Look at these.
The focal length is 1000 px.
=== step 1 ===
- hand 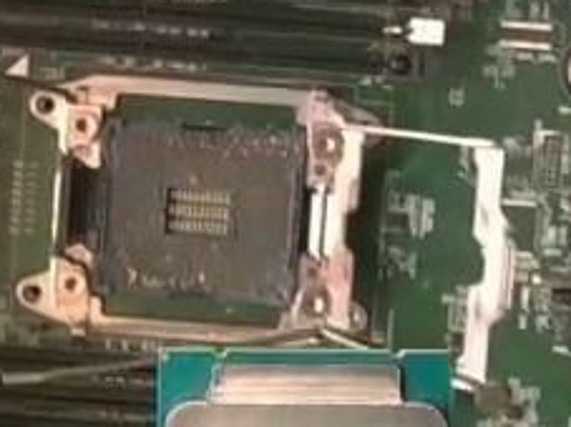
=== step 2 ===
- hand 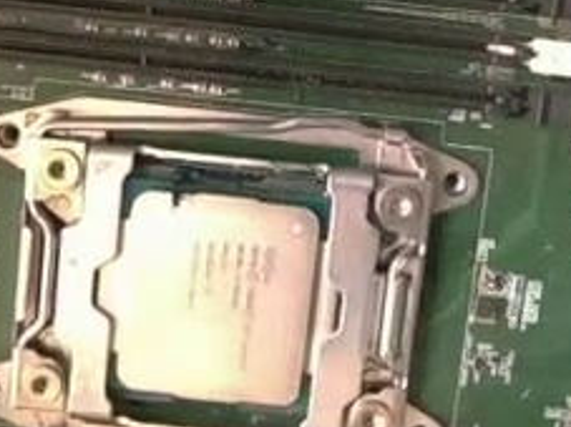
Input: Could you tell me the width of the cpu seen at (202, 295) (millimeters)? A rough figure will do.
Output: 45 mm
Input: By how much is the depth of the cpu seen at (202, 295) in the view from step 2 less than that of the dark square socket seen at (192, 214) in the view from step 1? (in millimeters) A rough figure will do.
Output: 86 mm
